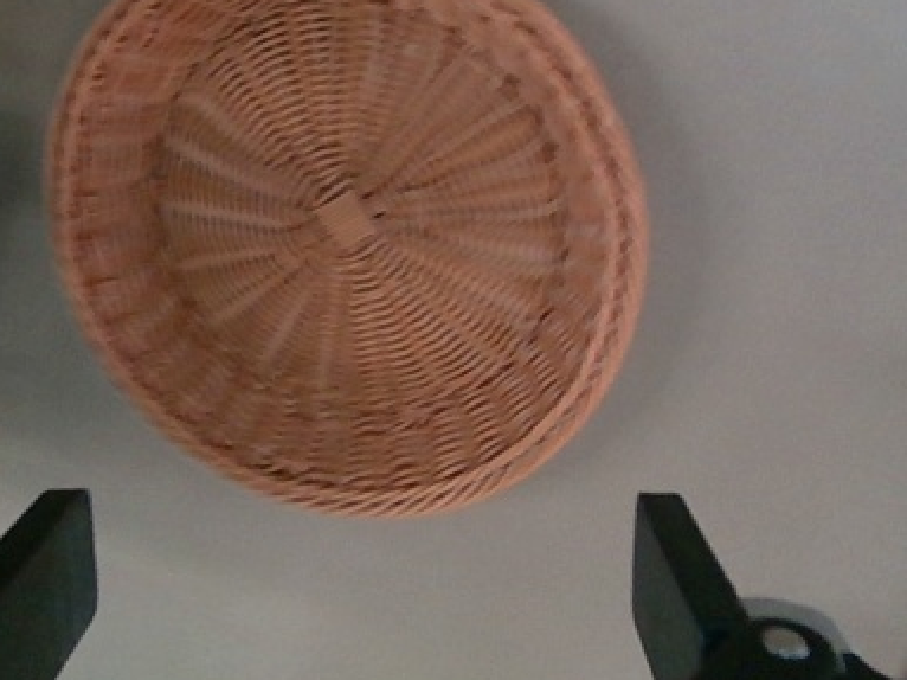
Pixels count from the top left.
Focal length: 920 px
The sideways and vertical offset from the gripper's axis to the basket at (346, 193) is 1.3 inches to the left and 0.4 inches up.
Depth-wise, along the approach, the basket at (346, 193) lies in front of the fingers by 12.2 inches.
